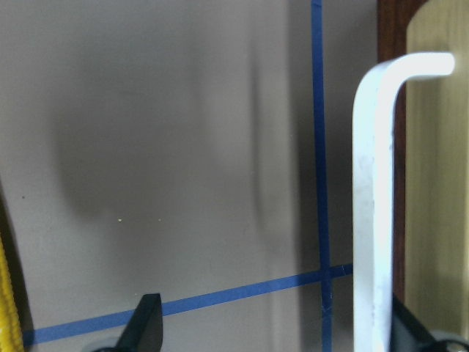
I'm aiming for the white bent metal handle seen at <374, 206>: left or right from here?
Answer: right
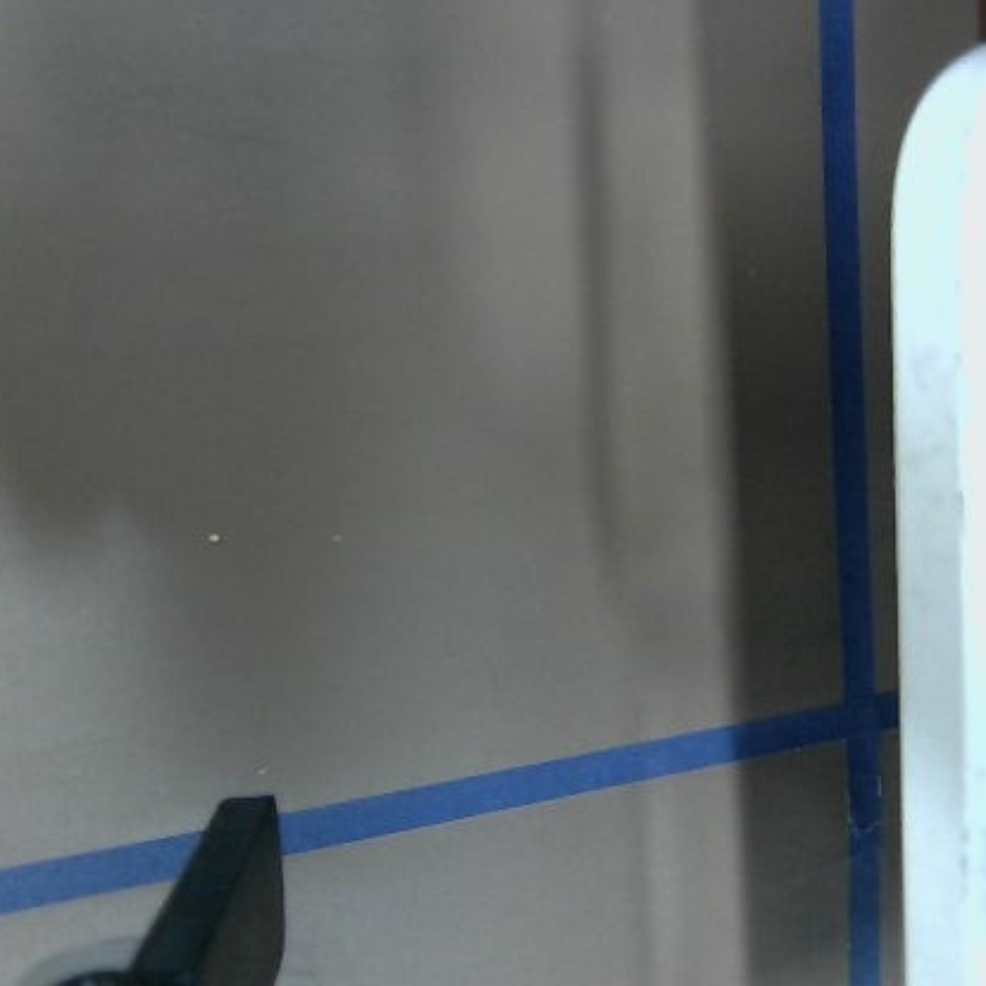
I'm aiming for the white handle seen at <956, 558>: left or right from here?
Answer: right
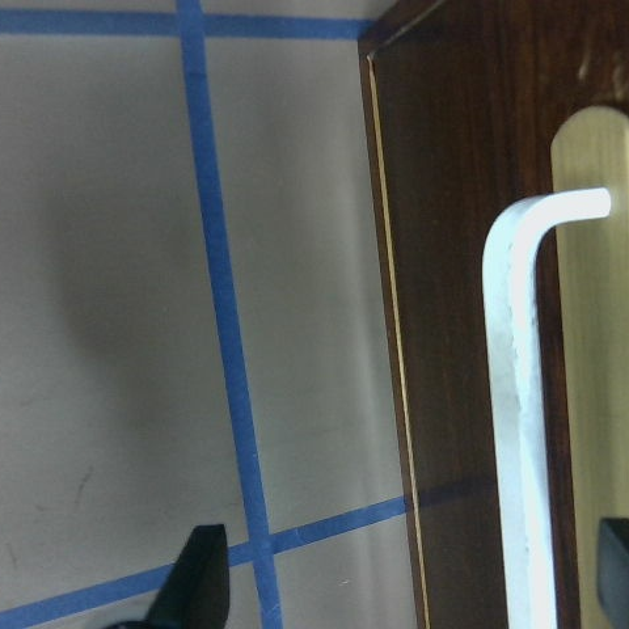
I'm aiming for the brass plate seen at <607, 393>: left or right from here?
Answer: right
